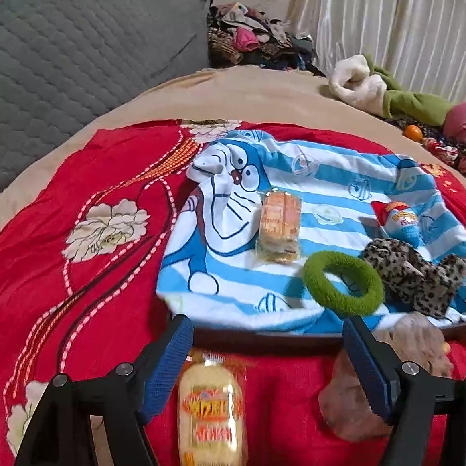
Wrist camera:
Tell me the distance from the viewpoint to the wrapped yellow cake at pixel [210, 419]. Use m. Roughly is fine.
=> 0.12 metres
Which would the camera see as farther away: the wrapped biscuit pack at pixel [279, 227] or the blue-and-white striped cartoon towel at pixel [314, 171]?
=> the blue-and-white striped cartoon towel
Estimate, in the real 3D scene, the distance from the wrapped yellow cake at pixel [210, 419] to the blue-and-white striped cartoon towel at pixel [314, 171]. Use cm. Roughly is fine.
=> 29 centimetres
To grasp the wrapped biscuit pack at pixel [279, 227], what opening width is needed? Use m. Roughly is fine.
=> 0.04 metres
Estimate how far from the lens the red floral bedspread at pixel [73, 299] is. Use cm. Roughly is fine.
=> 16 centimetres
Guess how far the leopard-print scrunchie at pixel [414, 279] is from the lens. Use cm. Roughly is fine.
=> 19 centimetres
